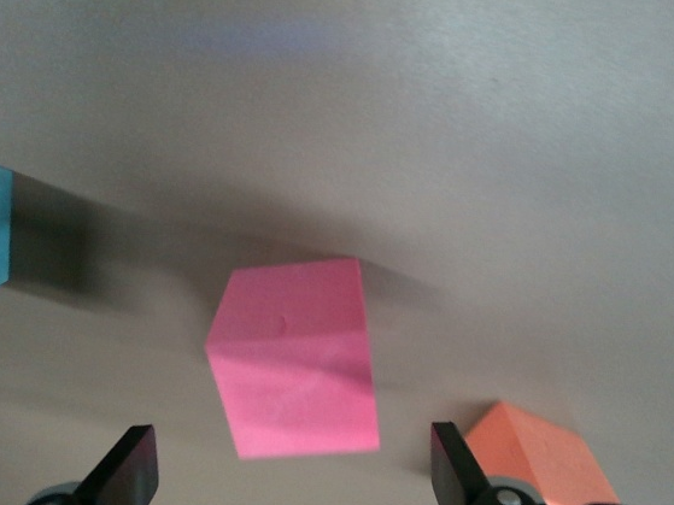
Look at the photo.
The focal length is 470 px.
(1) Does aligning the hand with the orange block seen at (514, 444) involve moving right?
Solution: yep
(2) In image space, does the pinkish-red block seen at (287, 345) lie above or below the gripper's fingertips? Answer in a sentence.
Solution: The pinkish-red block seen at (287, 345) appears above the gripper's fingertips in the shot.
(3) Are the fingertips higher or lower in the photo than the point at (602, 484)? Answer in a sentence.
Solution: The fingertips are higher in the photo.
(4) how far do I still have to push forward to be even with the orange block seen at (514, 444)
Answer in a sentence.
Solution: The orange block seen at (514, 444) lies ahead of the gripper tips, along the gripper axis, by 62 mm.
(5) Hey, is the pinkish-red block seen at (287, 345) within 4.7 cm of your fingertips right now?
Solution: yep
